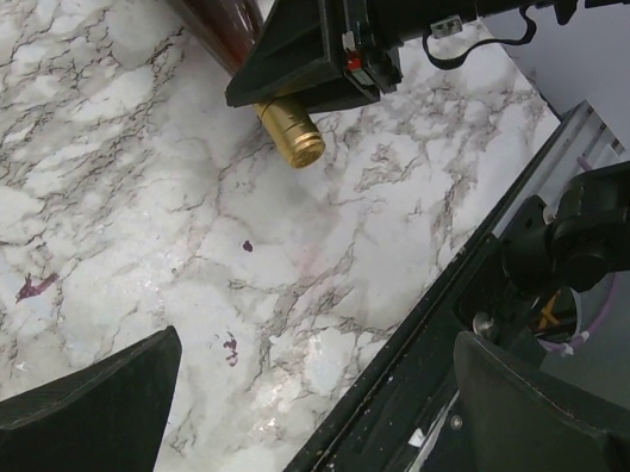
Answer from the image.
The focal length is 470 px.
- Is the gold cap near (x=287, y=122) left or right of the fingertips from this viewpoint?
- Left.
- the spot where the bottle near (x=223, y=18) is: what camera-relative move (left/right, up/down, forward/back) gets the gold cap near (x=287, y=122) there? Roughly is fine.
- Left by 2 in, up by 3 in, forward by 1 in.
